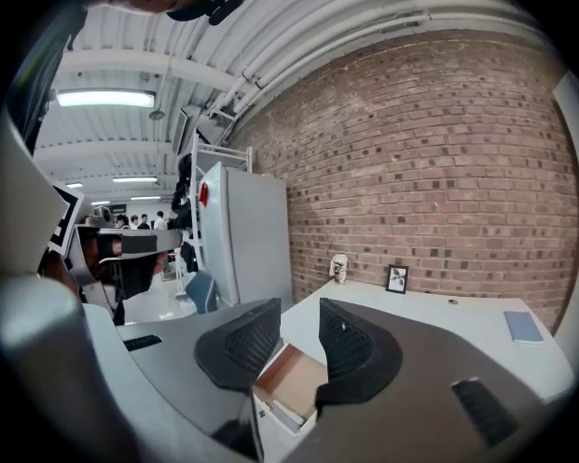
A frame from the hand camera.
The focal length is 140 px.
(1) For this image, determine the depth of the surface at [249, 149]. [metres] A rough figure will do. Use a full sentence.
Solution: The image puts the surface at [249, 149] at a depth of 1.37 m.
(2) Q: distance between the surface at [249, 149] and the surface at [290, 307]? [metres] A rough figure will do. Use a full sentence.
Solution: distance from the surface at [249, 149] to the surface at [290, 307] is roughly 1.62 m
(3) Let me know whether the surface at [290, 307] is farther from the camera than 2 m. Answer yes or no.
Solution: No
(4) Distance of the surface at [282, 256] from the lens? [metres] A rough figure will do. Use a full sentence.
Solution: The distance from the camera to the surface at [282, 256] is 1.07 m.
